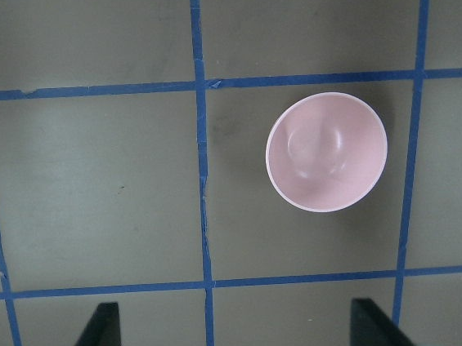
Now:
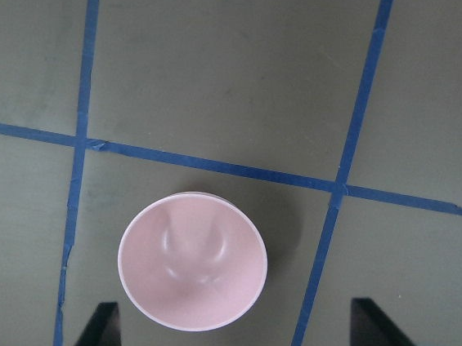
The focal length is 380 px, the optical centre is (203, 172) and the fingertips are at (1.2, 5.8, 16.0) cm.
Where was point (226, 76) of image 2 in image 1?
[312, 0]
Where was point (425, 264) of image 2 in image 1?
out of view
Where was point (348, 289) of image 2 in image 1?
[440, 159]
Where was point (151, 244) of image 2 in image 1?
[282, 152]
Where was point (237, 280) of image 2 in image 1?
[356, 166]
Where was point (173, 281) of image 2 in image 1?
[303, 181]
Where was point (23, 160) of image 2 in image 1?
[153, 112]
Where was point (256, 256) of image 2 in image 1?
[374, 136]
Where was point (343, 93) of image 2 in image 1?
out of view
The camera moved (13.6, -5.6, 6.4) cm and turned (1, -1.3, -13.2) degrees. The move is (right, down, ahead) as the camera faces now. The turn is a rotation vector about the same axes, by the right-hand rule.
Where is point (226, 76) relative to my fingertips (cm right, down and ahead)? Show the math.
In image 1: (312, 0)
Lens distortion: small
Without the rotation = (312, 0) rotated by (-1, 1.3, 13.2) degrees = (356, 37)
Disparity in x = 356 - 226 = 130 px
Pixels from centre = 356 - 203 = 153 px
Depth = (focal length * move right - pixels from centre * move ahead) / disparity = (380 * 13.6 - 153 * 6.4) / 130 = (5168 - 979.2) / 130 = 4188.8 / 130 = 32.2 cm
Right of the camera = (x - centre x) * depth / focal length = (226 - 203) * 32.2 / 380 = 1.9 cm
Down from the camera = (y - centre y) * depth / focal length = (76 - 172) * 32.2 / 380 = -8.1 cm
From the fingertips = (right, down, depth) - fingertips = (1.9, -8.1, 32.2) - (1.2, 5.8, 16.0) = (0.7, -13.9, 16.2) cm
Would the fingertips close on that exact spot? no
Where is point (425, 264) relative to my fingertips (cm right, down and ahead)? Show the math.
In image 1: out of view, so can't triangulate
Estimated depth ~ 34.8 cm
Right of the camera = (x - centre x) * depth / focal length = (425 - 203) * 34.8 / 380 = 20.3 cm
Down from the camera = (y - centre y) * depth / focal length = (264 - 172) * 34.8 / 380 = 8.4 cm
From the fingertips = (right, down, depth) - fingertips = (20.3, 8.4, 34.8) - (1.2, 5.8, 16.0) = (19.1, 2.6, 18.8) cm
Would the fingertips close on that exact spot? no
